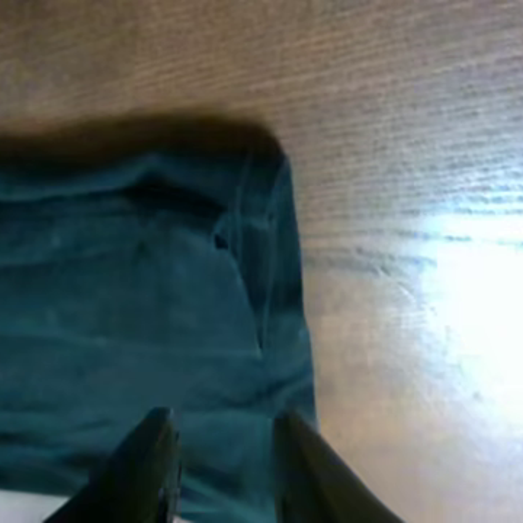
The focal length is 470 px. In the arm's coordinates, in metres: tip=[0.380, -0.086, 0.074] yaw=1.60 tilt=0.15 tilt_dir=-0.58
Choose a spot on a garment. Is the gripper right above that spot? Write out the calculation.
Garment: at (10, 304)
Spot straight below the gripper: (245, 239)
Error right in the image ≈ -0.092 m
Error up in the image ≈ -0.033 m
Image right, in the arm's axes = (cos(yaw), sin(yaw)) = (cos(1.60), sin(1.60)) = (-0.029, 1.000)
Image up, in the arm's axes = (-sin(yaw), cos(yaw)) = (-1.000, -0.029)
Move = error right * image right + error up * image up = -0.092 * (-0.029, 1.000) + (-0.033) * (-1.000, -0.029) = (0.036, -0.091) m
Goal = tip + move = (0.380, -0.086) + (0.036, -0.091) = (0.416, -0.177) m
Length of the move = sqrt(0.036^2 + (-0.091)^2) = 0.098 m
Lined up (within 0.02 m)? 0.098 >= 0.02, so no
